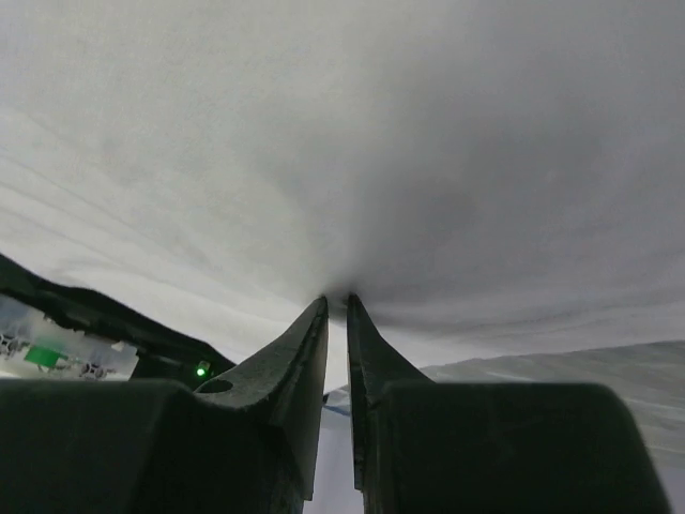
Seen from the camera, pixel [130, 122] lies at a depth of 3.9 in.
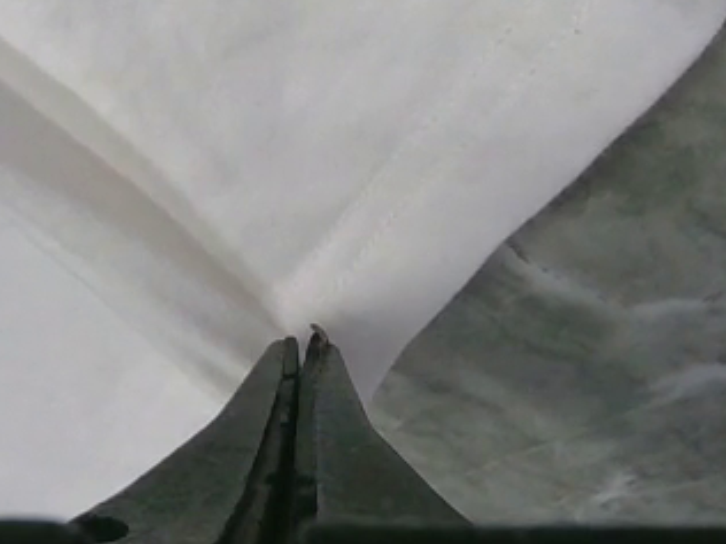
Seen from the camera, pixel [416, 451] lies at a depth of 7.2 in.
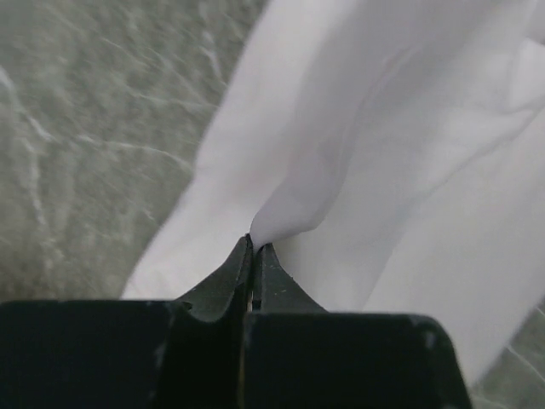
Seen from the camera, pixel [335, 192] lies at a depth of 7.9 in.
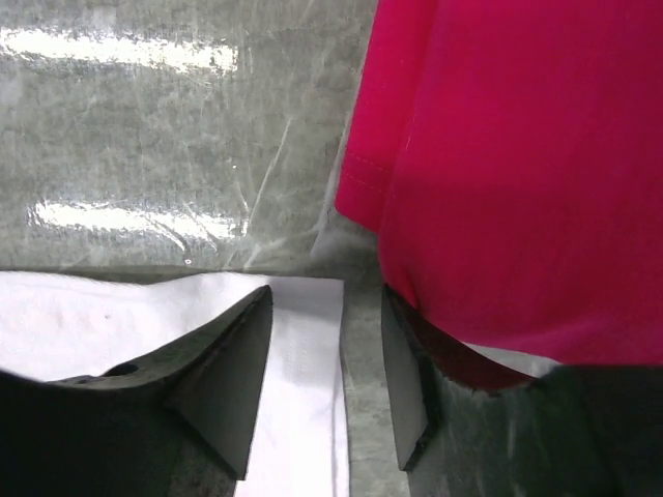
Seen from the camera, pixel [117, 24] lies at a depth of 4.7 in.
